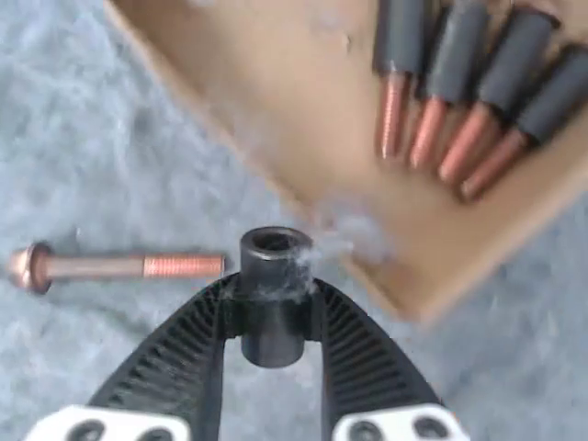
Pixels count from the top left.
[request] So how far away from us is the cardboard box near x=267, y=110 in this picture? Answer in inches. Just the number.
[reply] 6.3
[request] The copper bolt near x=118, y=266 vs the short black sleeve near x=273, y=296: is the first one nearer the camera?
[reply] Nope
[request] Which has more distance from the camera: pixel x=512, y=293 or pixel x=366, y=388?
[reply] pixel x=512, y=293
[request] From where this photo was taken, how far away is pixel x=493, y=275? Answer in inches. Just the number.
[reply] 6.9
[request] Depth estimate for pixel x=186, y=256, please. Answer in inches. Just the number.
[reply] 6.4
